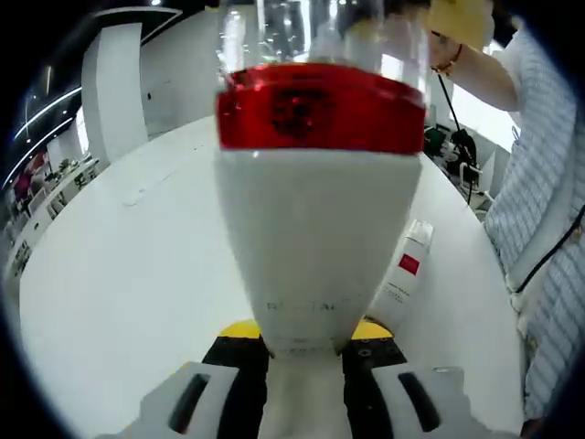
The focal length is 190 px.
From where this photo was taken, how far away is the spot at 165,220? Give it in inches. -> Approximately 7.9 inches.
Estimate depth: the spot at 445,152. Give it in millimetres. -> I'd say 1277 millimetres.
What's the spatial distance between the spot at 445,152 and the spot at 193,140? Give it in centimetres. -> About 187.4 centimetres, straight-line.
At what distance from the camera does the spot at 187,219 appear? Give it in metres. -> The depth is 0.202 metres.
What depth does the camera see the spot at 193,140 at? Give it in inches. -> Around 19.9 inches.
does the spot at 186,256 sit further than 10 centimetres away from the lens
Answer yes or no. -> Yes.
